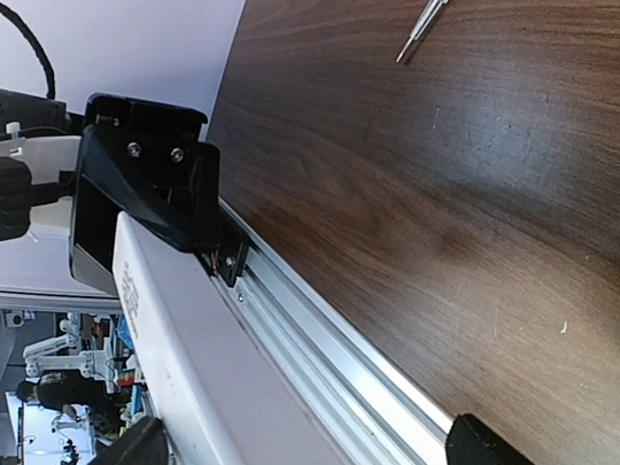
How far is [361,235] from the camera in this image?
29.9cm

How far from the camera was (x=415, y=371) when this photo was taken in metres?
0.241

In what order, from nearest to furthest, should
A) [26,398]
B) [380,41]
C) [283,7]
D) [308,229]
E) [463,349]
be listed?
1. [463,349]
2. [380,41]
3. [308,229]
4. [283,7]
5. [26,398]

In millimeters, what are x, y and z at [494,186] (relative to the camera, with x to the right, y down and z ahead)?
(106, -26, 207)

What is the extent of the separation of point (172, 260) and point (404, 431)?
20.9 centimetres

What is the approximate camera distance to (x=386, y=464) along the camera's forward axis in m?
0.247

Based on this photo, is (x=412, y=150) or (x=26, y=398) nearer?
(x=412, y=150)

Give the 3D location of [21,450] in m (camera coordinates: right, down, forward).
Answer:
(-2.742, 2.083, 2.589)

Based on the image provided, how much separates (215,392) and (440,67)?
0.819 feet

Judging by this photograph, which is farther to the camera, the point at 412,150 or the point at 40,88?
the point at 40,88

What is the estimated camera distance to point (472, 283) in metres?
0.214

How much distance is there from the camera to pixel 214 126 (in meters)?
0.601

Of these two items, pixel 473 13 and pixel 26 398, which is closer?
pixel 473 13

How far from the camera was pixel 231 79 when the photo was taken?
1.833 ft

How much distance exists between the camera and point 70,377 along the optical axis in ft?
9.260

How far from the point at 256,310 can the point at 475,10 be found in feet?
1.153

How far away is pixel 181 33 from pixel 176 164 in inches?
20.34

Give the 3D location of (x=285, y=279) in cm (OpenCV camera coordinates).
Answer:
(-2.4, 4.6, 38.3)

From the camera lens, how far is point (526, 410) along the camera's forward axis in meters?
0.174

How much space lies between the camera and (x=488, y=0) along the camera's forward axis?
208mm

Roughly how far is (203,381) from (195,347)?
1.1 cm

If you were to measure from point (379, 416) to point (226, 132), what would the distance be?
43.5cm

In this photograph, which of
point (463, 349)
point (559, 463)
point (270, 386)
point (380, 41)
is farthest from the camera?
point (380, 41)
